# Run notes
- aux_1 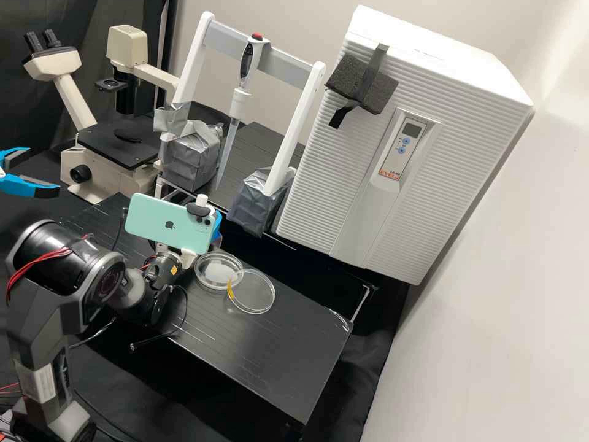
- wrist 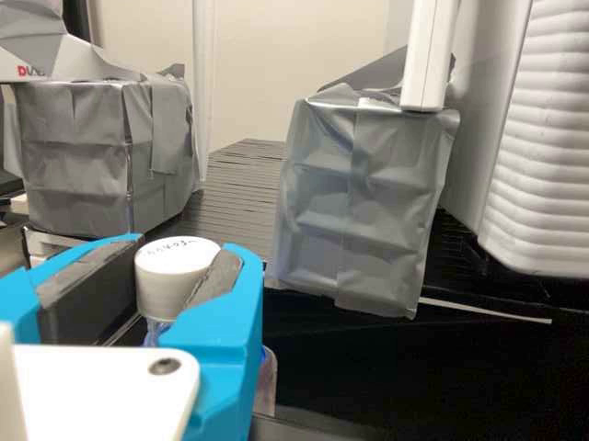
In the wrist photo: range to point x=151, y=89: 12 inches
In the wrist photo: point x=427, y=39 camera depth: 7 inches
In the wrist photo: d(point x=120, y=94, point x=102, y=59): 3 inches
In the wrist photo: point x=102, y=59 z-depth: 13 inches
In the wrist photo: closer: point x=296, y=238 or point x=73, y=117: point x=296, y=238
